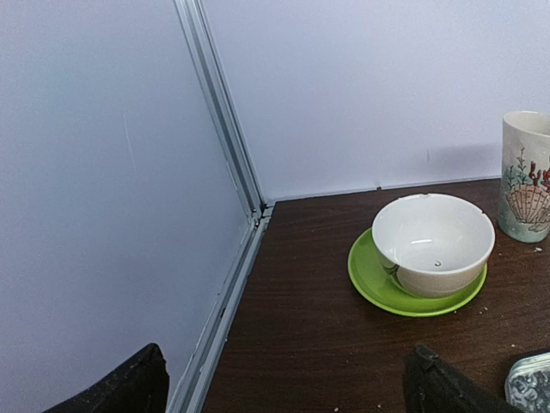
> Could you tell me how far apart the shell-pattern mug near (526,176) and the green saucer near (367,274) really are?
roughly 20.5 cm
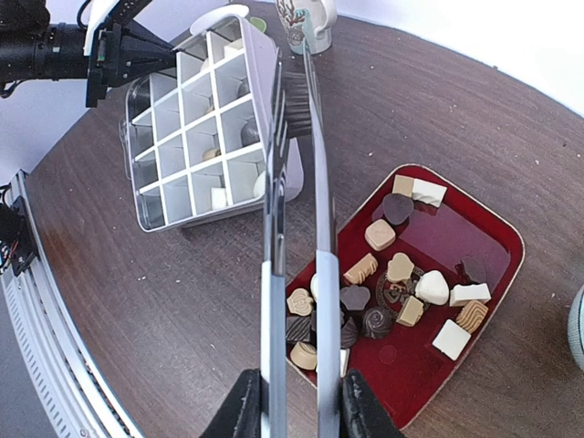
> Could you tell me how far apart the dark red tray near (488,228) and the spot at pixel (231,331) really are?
roughly 28.5 cm
